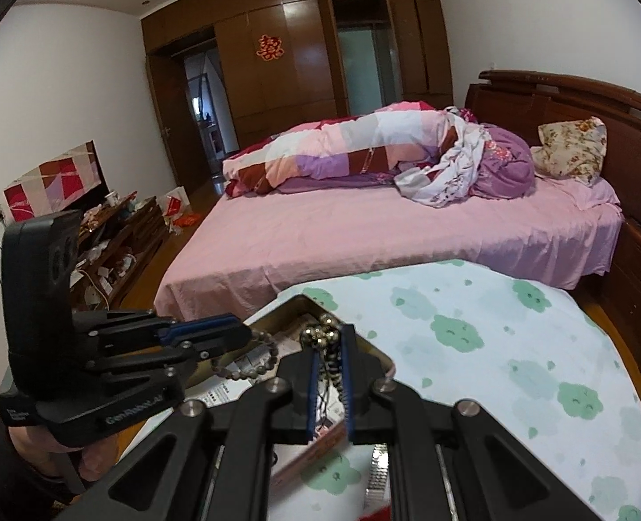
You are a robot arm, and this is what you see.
closest between the spot at pixel (220, 158) and the spot at pixel (235, 93): spot at pixel (235, 93)
closest to lens, the spot at pixel (203, 407) or the spot at pixel (379, 92): spot at pixel (203, 407)
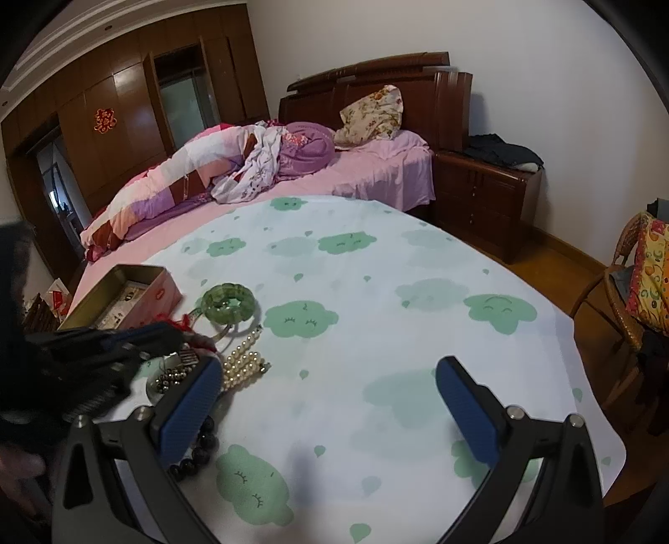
closest between the spot at pixel (215, 120) and the spot at pixel (290, 291): spot at pixel (290, 291)
closest to lens, the spot at pixel (414, 82) or the spot at pixel (339, 364): spot at pixel (339, 364)
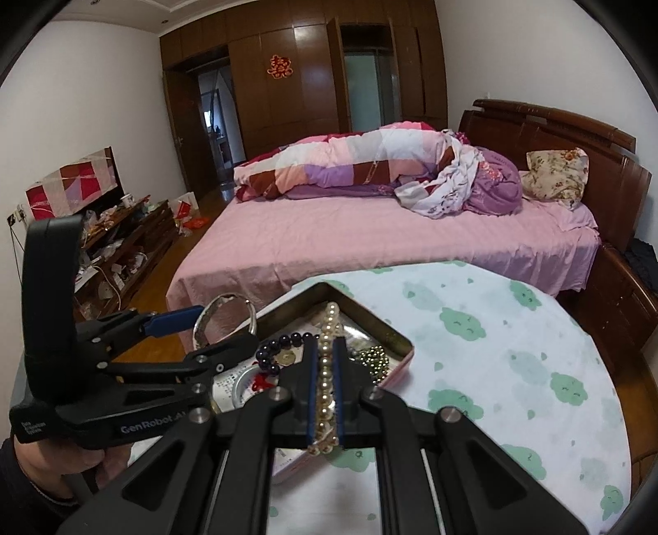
closest between the spot at pixel (314, 112) and the spot at pixel (357, 100): spot at pixel (314, 112)
closest to lens, the spot at pixel (519, 246) or the spot at pixel (267, 127): spot at pixel (519, 246)
